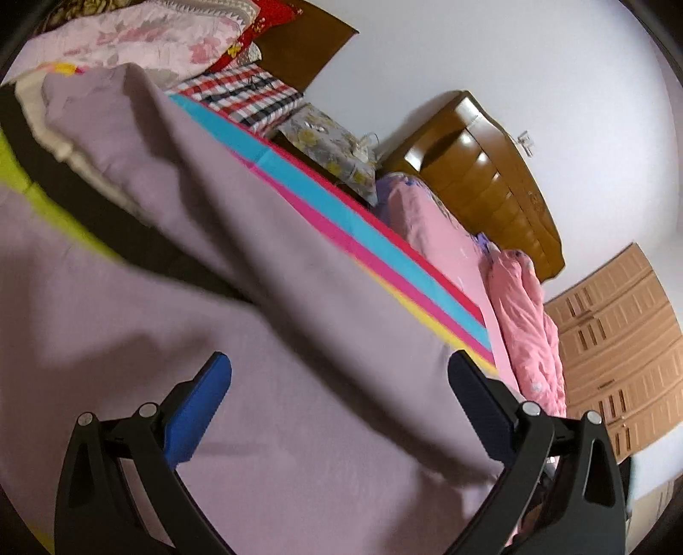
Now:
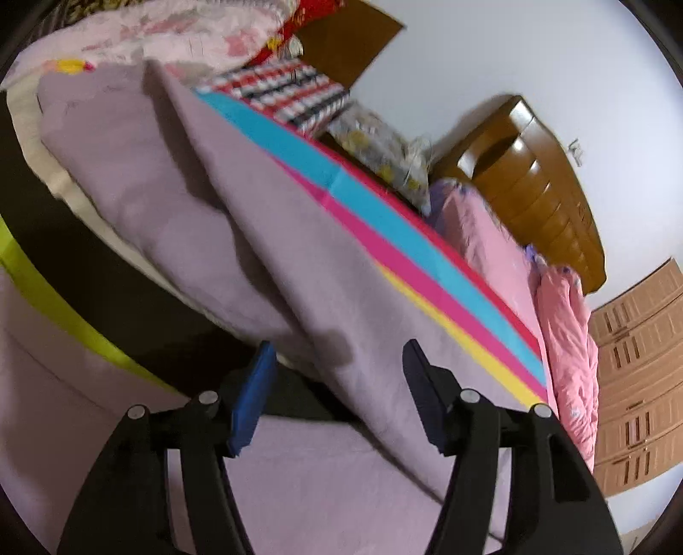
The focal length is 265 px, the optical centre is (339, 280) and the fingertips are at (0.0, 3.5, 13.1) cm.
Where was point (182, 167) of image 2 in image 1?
[150, 144]
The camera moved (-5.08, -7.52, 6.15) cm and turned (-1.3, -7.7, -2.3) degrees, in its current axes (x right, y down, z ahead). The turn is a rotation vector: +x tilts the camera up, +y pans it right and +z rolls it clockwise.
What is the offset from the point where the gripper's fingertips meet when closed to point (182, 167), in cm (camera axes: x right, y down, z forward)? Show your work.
Match in image 1: (150, 144)
Lens distortion: too large to triangulate
Depth: about 15.3 cm
Right of the camera: about -11.4 cm
Down from the camera: about -8.2 cm
From the fingertips = (right, down, depth) - fingertips = (-11.4, -8.2, 15.3) - (0.0, 3.5, 13.1) = (-11.4, -11.7, 2.2) cm
Would the fingertips close on that exact spot? no
